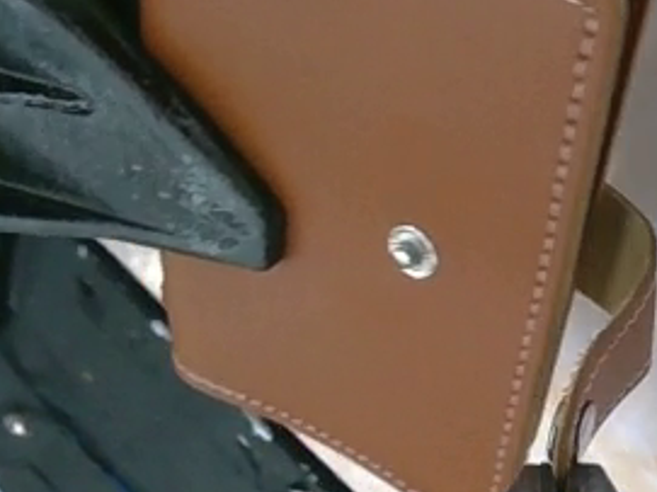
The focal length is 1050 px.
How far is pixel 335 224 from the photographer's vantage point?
6.57 inches

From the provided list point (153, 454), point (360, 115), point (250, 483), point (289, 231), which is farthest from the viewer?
point (153, 454)

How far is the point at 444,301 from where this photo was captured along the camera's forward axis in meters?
0.157

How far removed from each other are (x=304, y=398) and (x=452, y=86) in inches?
2.90

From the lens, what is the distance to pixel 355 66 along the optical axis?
14.9cm

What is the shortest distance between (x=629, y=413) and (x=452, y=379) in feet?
0.239

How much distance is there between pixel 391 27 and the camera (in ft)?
0.464

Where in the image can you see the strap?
(624, 311)

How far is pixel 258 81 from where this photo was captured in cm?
16.3

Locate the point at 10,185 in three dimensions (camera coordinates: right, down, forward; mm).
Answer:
(-51, -10, 195)

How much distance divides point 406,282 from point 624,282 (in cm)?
3.3

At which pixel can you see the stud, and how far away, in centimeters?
(410, 250), 15.8 centimeters

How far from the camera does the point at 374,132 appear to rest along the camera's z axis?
152 mm

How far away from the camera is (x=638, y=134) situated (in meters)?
0.211

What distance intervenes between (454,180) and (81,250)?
0.811 feet

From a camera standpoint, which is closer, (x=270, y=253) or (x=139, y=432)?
(x=270, y=253)

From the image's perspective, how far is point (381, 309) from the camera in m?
0.168

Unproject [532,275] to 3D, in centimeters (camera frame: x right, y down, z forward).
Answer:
(2.8, 0.4, 14.4)

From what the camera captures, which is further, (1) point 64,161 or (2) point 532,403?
(1) point 64,161
